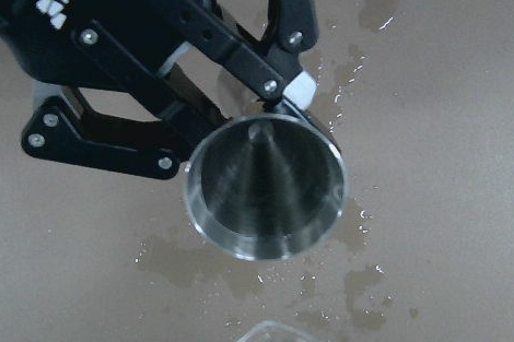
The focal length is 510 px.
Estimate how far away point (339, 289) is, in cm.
39.3
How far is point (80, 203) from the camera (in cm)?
38.1
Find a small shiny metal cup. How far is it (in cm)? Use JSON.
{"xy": [267, 183], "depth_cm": 17.0}
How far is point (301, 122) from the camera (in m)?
0.140
